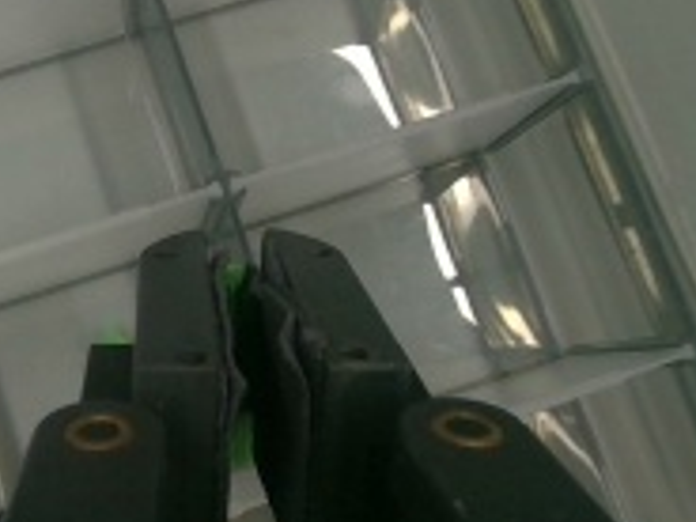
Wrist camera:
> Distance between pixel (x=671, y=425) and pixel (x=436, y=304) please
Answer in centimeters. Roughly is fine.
~5 cm
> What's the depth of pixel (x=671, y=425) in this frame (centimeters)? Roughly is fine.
~19 cm
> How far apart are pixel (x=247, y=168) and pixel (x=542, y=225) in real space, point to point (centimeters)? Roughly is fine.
~6 cm
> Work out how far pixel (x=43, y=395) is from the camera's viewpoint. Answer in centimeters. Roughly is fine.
~16 cm
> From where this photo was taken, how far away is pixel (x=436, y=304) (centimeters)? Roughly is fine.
~18 cm
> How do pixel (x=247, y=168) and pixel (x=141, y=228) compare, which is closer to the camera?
pixel (x=141, y=228)
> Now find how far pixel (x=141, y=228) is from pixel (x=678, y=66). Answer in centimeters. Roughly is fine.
~12 cm
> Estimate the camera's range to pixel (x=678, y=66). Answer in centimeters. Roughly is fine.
~19 cm
